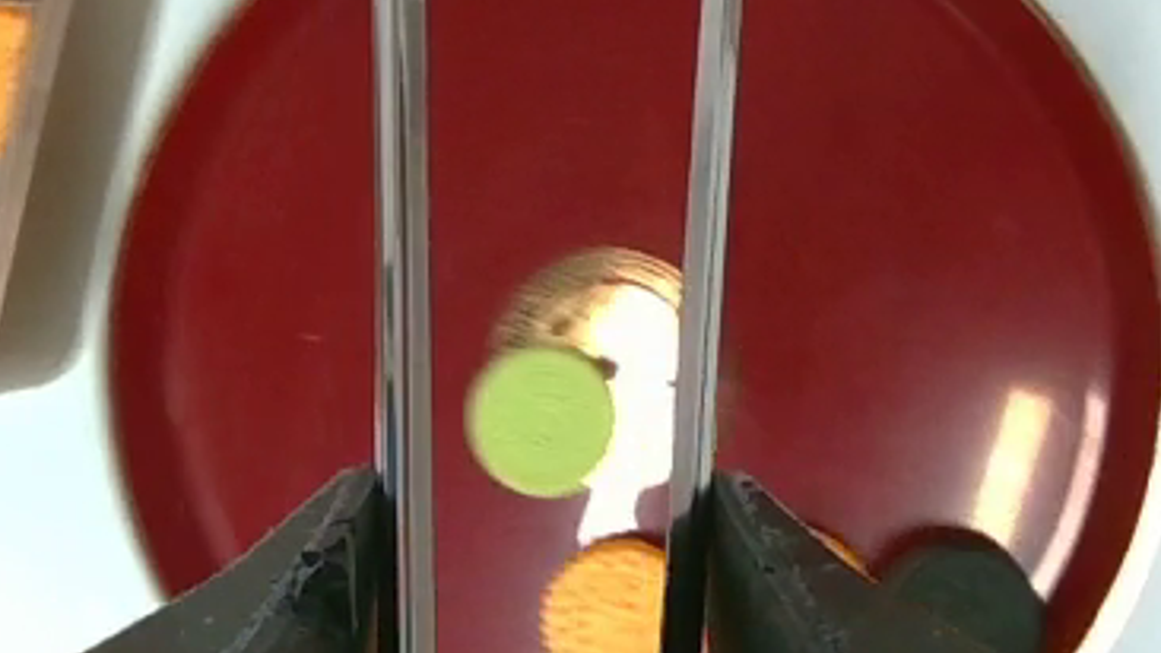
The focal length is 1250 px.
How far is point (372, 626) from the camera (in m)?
0.130
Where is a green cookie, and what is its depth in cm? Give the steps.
Position in the image: (540, 423)
Endpoints: (539, 343), (539, 496)
Apparent size = 496 - 343 = 153 px
Actual size ~ 4.5 cm
Distance = focal length * actual size / apparent size = 1250 * 4.5 / 153 = 36.8 cm
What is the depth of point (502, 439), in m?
0.366
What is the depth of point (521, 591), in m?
0.375
